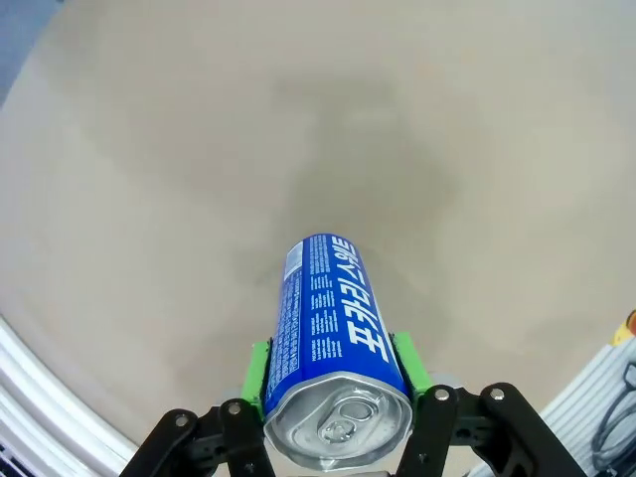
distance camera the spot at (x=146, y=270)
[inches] 10.0 inches
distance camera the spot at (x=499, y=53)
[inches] 8.2 inches
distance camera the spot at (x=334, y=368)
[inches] 4.1 inches
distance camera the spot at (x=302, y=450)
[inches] 4.4 inches
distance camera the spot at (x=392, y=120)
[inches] 8.9 inches
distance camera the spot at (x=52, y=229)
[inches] 9.6 inches
